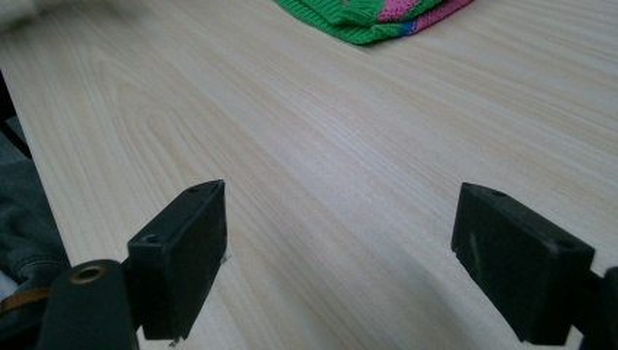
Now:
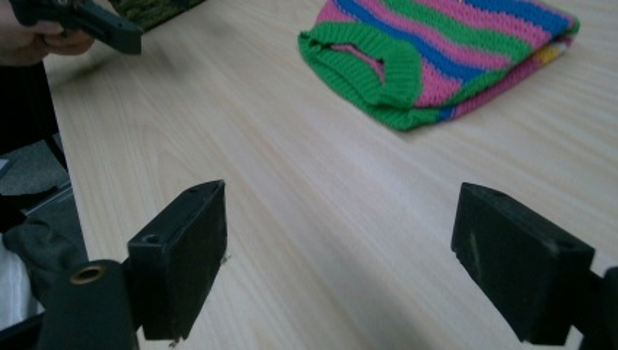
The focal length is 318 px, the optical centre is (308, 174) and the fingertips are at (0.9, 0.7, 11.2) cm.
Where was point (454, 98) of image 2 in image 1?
[414, 9]
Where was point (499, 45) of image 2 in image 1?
out of view
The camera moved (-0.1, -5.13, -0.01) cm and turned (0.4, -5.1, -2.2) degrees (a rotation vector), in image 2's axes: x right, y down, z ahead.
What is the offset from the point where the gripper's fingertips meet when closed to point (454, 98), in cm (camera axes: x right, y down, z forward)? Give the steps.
Same point in image 1: (414, 9)
Lens distortion: small
Without the rotation = (414, 9) rotated by (-0.4, 5.1, 2.2) degrees = (453, 11)
Parallax in y = 11 - 98 = -87 px
Pixels from centre = 11 - 174 = -163 px
Depth = (focal length · move down - pixels from centre · move ahead) / parallax = (318 · (-5.13) - (-163) · (-0.01)) / (-87) = (-1631.34 - 1.63) / (-87) = -1632.97 / (-87) = 18.8 cm
Right of the camera = (x - centre x) · depth / focal length = (454 - 308) · 18.8 / 318 = 8.6 cm
Down from the camera = (y - centre y) · depth / focal length = (98 - 174) · 18.8 / 318 = -4.5 cm
Offset = (right, down, depth) - fingertips = (8.6, -4.5, 18.8) - (0.9, 0.7, 11.2) = (7.7, -5.2, 7.6) cm
If I closed now, would that point be between the fingertips? no
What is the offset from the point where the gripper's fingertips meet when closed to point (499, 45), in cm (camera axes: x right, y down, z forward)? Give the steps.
Same point in image 1: out of view, so can't triangulate
Depth by eye ≈ 19.1 cm
Right of the camera = (x - centre x) · depth / focal length = (499 - 308) · 19.1 / 318 = 11.5 cm
Down from the camera = (y - centre y) · depth / focal length = (45 - 174) · 19.1 / 318 = -7.7 cm
Offset = (right, down, depth) - fingertips = (11.5, -7.7, 19.1) - (0.9, 0.7, 11.2) = (10.6, -8.4, 7.9) cm
If I closed now, would that point be between the fingertips? no
